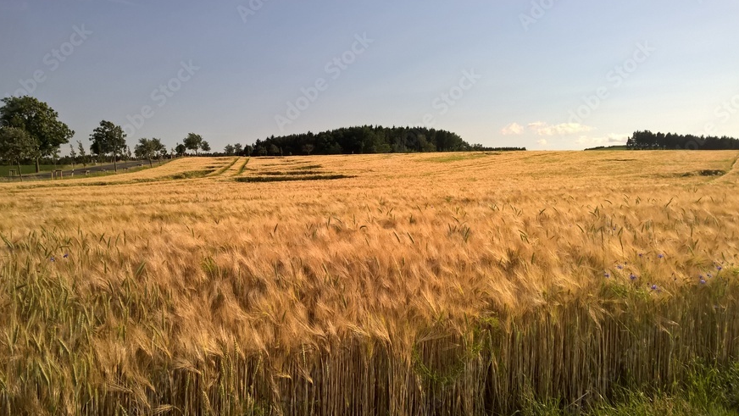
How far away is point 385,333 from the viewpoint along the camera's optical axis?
2.14 meters

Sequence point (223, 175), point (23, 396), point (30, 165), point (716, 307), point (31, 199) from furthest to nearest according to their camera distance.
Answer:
point (30, 165) > point (223, 175) > point (31, 199) > point (716, 307) > point (23, 396)

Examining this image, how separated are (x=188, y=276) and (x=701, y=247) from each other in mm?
5180

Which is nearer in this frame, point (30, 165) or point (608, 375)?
point (608, 375)

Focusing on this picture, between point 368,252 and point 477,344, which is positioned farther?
point 368,252

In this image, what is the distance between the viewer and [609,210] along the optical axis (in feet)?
24.2

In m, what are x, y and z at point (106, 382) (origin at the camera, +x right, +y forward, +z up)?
(-1.27, 1.81, -0.84)

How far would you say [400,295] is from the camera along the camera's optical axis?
8.72 ft

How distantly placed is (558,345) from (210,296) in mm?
2507

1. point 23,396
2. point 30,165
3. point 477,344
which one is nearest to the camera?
point 23,396

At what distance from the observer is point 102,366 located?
1855mm

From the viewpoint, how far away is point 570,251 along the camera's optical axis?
396cm

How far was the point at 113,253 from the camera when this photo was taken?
3.90 m

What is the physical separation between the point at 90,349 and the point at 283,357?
3.21ft

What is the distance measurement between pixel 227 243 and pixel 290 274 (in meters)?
1.61

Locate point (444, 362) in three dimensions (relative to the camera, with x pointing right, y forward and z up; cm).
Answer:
(48, 236, -98)

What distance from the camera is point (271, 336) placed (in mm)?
2117

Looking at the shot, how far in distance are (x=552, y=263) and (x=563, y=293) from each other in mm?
667

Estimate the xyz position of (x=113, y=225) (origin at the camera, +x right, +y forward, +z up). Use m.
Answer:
(-4.34, 6.35, -0.30)

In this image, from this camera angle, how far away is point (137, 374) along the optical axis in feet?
6.09

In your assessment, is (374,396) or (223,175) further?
(223,175)

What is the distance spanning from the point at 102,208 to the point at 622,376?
13.5 meters

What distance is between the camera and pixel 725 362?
285 centimetres
